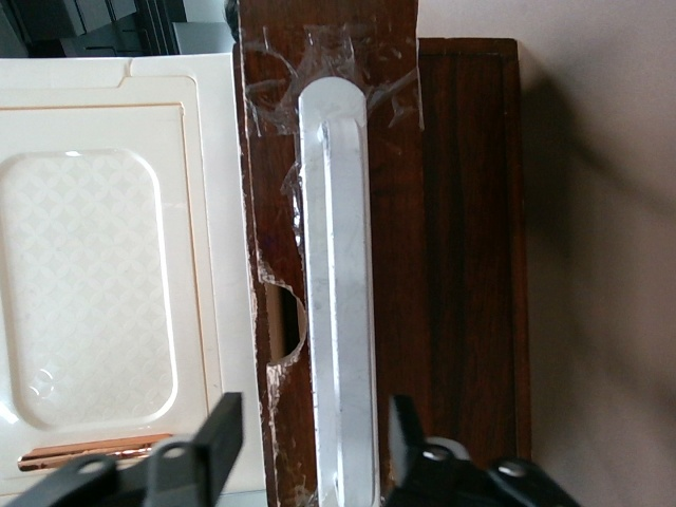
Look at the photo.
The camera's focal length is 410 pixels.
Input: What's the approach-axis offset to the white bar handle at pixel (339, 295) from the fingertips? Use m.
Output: ~0.006 m
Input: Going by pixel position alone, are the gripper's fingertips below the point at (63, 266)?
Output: Yes
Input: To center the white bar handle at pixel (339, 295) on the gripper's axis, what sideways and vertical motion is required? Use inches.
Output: Right 0.5 in / up 1.5 in
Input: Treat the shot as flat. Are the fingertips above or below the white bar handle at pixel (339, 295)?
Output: Below
